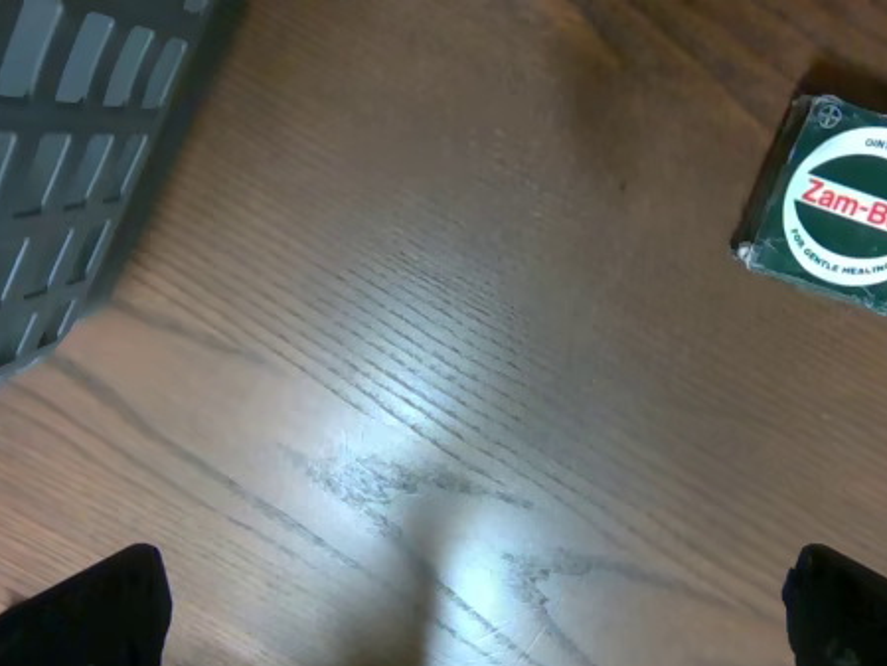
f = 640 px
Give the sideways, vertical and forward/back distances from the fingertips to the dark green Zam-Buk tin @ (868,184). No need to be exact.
142 mm to the right, 28 mm up and 160 mm forward
